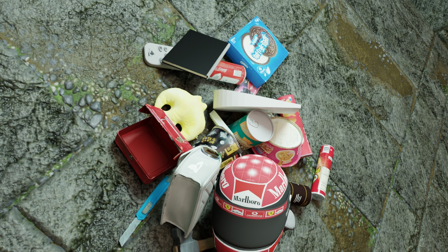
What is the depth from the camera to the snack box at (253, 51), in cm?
119.3
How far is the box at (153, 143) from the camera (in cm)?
83.8
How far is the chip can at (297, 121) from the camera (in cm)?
116.8
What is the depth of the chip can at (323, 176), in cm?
118.8
